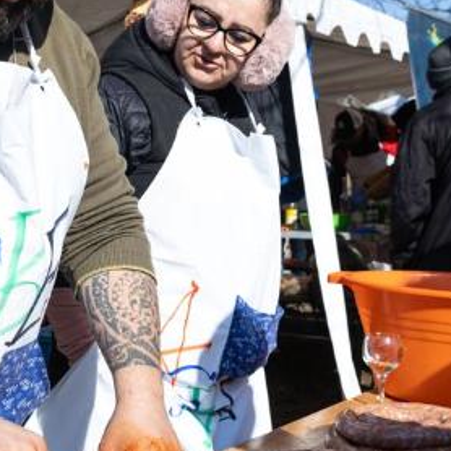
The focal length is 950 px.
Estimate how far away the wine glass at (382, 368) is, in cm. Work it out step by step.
Edges: (389, 333), (377, 398)
Physical span ≈ 16.6 cm
Span in the image = √((389 - 377)² + (398 - 333)²) = 66 px
Depth = focal length × physical span / span in the image = 950 × 16.6 / 66 = 238.9 cm
